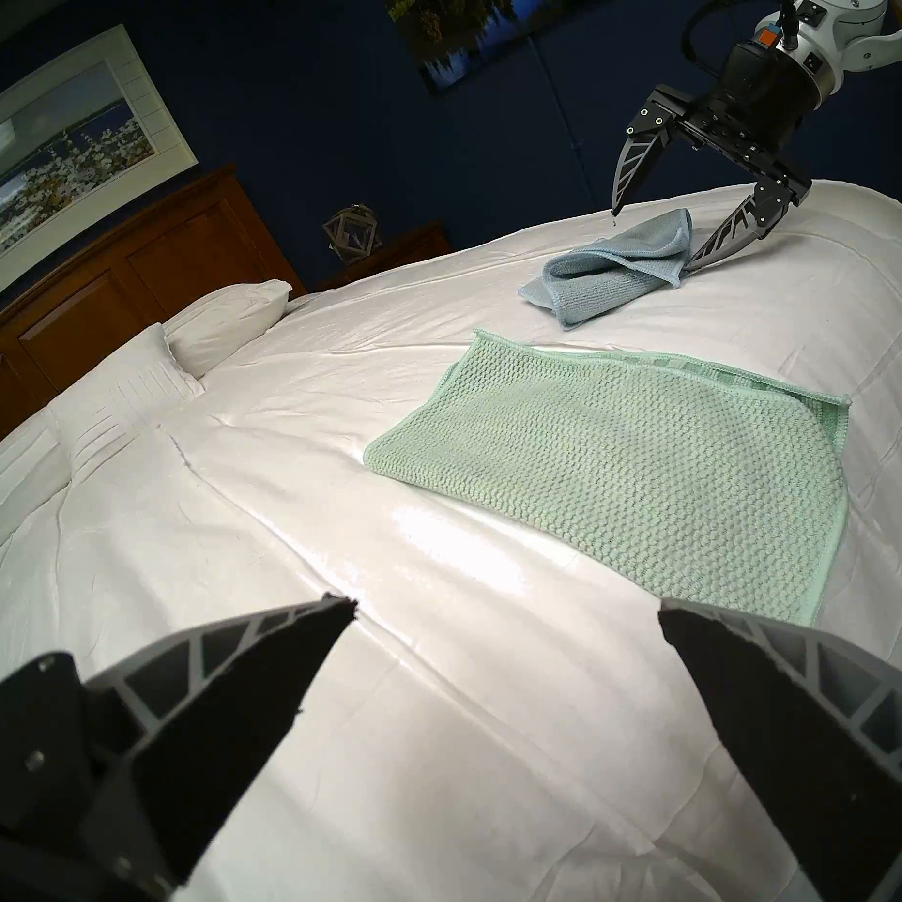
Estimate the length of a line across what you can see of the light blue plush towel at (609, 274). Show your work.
True span: about 14.3 cm
Opposite edges: (535, 304), (690, 242)
Span in the image = sqrt((690 - 535)^2 + (304 - 242)^2) = 167 px
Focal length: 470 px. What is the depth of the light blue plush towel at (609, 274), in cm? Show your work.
Distance from the camera = focal length * true span / span in the image = 470 * 14.3 / 167 = 40.2 cm
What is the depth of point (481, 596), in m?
0.211
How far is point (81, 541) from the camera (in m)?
0.505
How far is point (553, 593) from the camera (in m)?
0.203
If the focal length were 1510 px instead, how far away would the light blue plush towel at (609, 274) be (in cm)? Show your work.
Distance from the camera = focal length * true span / span in the image = 1510 * 14.3 / 167 = 129.3 cm
